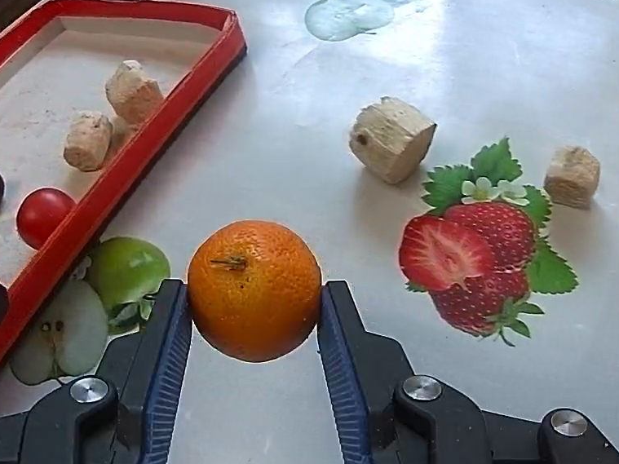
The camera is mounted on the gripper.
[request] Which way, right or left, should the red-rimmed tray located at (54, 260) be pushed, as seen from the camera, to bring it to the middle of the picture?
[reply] Right
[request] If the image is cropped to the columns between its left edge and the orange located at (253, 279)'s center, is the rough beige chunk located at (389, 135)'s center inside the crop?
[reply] No
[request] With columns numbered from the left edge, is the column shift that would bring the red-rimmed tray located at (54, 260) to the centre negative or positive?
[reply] Positive
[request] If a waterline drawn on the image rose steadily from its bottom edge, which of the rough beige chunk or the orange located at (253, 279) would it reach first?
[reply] The orange
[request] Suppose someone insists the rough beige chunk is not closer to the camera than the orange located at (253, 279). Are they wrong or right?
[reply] Right
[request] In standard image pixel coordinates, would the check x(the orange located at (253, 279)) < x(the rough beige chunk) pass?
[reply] Yes
